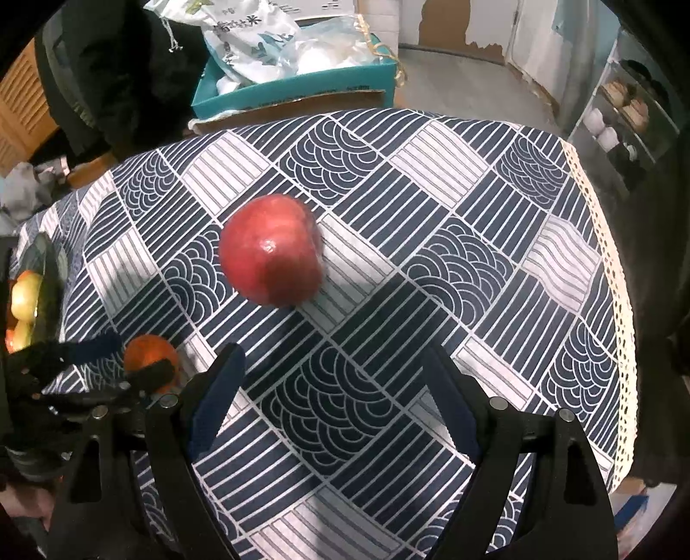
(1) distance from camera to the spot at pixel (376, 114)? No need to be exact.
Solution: About 0.22 metres.
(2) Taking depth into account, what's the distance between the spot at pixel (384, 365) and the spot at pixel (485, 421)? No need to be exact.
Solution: Looks like 0.11 metres.
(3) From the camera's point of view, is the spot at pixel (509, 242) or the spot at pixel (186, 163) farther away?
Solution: The spot at pixel (186, 163), by depth.
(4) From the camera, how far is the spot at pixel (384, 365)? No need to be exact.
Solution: Approximately 0.17 metres.
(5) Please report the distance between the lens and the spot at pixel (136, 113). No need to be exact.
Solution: That's 0.39 metres.
